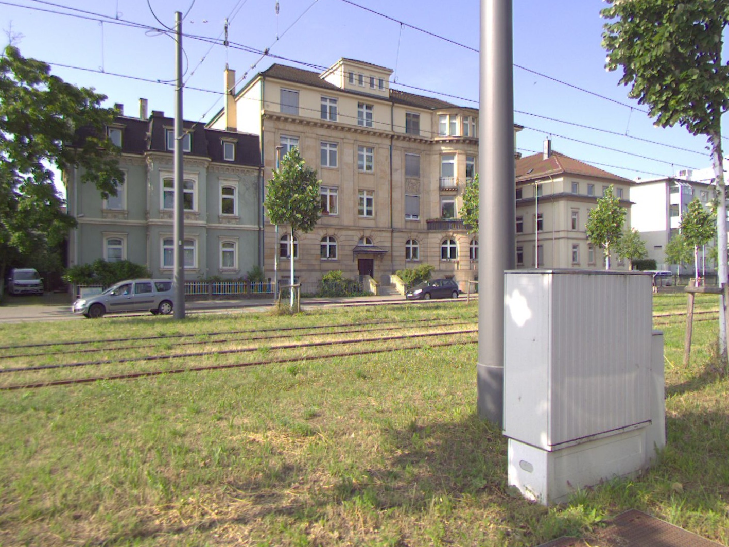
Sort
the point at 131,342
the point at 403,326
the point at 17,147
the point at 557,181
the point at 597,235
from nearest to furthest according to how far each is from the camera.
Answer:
1. the point at 131,342
2. the point at 403,326
3. the point at 17,147
4. the point at 597,235
5. the point at 557,181

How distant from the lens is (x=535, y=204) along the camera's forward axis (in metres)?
60.2

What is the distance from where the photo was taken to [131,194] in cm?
3363

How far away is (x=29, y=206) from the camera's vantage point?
26.3m

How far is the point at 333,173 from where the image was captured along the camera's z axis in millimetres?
42077

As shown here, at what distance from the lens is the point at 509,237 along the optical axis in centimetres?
488

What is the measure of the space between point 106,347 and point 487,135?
7.72m

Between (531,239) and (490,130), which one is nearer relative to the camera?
(490,130)

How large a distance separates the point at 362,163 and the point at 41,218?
2514cm

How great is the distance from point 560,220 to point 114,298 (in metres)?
49.0

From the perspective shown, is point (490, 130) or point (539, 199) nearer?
point (490, 130)

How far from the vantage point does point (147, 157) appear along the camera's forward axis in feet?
109

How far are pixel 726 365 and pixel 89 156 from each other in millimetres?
30501

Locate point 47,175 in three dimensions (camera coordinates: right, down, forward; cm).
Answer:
(-1634, -484, 2550)

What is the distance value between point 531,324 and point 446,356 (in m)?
5.35

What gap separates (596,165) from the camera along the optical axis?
213 ft

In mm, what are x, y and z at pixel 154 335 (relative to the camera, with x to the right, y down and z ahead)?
(-4365, 1245, 10393)

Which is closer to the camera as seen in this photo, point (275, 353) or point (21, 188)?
point (275, 353)

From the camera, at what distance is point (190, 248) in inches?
1367

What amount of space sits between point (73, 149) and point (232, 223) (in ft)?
38.1

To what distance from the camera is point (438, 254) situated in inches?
1846

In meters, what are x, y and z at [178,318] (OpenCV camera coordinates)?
(-5.59, 1.30, 15.03)

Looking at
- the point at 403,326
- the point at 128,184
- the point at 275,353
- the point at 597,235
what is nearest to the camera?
the point at 275,353
